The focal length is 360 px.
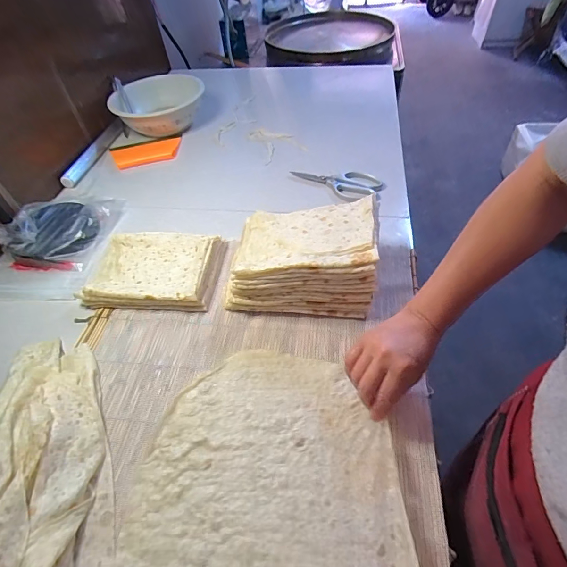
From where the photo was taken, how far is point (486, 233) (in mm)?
399

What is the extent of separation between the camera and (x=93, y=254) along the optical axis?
2.197 ft

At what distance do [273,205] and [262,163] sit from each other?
0.472ft

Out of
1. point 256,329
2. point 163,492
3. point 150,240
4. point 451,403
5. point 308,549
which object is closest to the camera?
point 308,549

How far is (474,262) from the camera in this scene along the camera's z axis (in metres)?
0.410

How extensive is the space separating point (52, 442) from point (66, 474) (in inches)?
1.63

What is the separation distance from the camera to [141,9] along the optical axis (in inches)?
35.71

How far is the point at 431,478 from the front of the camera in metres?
0.408

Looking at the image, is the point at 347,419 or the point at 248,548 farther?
the point at 347,419

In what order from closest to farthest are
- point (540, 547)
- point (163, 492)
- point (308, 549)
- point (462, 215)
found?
point (540, 547) → point (308, 549) → point (163, 492) → point (462, 215)

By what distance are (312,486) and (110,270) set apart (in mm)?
483

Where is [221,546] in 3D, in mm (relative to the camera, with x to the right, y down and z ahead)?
(-65, 280, 379)

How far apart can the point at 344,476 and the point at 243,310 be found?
275 mm

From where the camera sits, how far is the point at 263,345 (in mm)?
537

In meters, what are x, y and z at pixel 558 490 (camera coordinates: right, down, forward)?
(0.167, 0.126, 0.217)

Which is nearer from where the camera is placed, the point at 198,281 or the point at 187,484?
the point at 187,484

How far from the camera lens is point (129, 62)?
45.09 inches

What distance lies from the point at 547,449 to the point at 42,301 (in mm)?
706

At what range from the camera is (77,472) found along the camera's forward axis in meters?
0.420

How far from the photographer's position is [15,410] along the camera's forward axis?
0.447m

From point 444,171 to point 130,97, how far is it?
205.1 centimetres

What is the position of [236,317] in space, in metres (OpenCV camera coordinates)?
(-0.076, 0.054, 0.572)

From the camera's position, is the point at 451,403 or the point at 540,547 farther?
the point at 451,403
